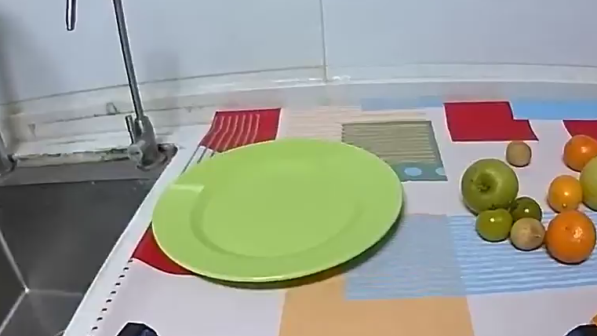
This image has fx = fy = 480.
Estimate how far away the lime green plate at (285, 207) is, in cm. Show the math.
True span: about 21.8 cm
Opposite edges: (153, 233), (401, 189)
Span in pixels = sqrt((401 - 153)^2 + (233 - 189)^2) = 252 px
Distance from the camera = focal length * true span / span in pixels = 480 * 21.8 / 252 = 41.5 cm
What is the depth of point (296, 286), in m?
0.348
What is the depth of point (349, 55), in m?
0.599
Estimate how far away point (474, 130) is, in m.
0.560
